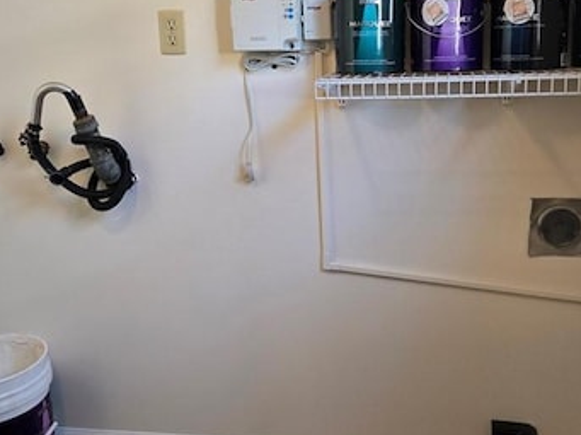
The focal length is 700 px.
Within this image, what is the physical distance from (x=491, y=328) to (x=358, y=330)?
38 centimetres

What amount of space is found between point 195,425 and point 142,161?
0.85 metres

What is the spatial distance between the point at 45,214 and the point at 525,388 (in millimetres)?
1510

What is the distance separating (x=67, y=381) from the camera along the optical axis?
228cm

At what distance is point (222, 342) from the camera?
2137 millimetres

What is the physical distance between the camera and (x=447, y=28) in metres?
1.61

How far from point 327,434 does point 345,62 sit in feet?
3.70

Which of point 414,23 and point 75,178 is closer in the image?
point 414,23

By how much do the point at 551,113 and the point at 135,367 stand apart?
1447mm

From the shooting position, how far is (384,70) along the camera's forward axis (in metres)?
1.68

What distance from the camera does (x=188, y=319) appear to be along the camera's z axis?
214 centimetres

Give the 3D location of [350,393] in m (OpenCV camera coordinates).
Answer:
(0.18, 0.52, 2.09)

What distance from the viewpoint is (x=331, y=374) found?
2.09 meters

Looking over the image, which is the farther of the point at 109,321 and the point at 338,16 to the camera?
the point at 109,321

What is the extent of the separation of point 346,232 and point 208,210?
408 millimetres

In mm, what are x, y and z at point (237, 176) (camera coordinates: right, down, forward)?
(-150, -118, 1990)

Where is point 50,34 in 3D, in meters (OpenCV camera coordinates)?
(-0.69, -0.52, 2.00)

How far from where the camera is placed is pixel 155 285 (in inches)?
84.2

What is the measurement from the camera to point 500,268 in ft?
6.23

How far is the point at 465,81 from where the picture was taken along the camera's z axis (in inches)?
62.5

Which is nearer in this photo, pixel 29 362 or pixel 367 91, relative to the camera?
pixel 367 91
